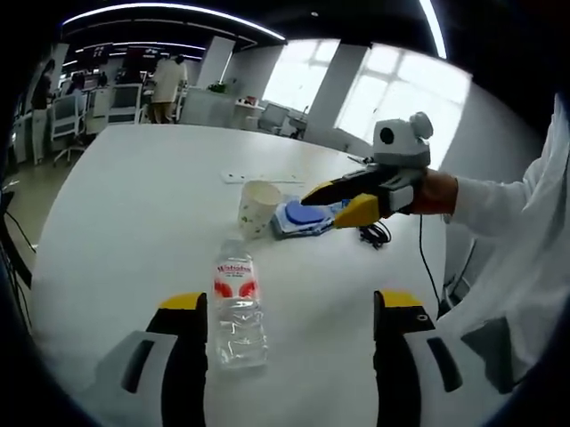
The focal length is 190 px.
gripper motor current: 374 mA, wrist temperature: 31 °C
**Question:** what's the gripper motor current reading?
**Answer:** the gripper motor current is 374 mA.

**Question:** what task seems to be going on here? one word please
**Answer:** grasping

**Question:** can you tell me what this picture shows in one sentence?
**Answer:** a wide-angle view of an office with a white table holding a plastic bottle, a paper cup and a blue packet, while someone in white reaches in with a hand-held gripper.

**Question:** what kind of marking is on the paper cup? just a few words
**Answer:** small green pattern

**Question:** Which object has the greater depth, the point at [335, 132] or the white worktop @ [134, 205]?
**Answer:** the point at [335, 132]

